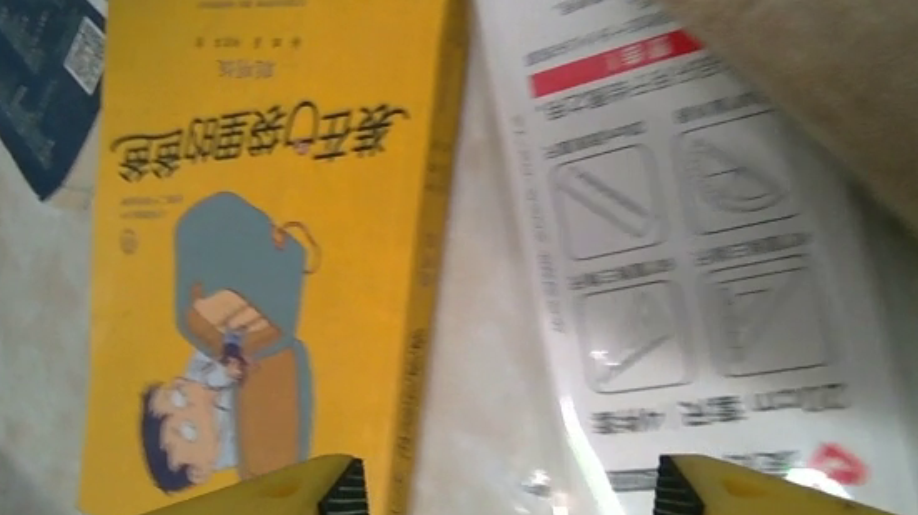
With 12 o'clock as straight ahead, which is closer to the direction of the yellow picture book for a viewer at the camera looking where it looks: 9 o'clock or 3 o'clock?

9 o'clock.

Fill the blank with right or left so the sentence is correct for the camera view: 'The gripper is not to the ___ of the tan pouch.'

Right.

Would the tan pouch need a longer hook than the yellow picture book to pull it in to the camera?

No.

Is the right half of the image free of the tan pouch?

No.

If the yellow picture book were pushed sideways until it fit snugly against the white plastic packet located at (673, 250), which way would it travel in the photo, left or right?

Right.

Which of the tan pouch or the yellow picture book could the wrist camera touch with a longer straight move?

The yellow picture book.

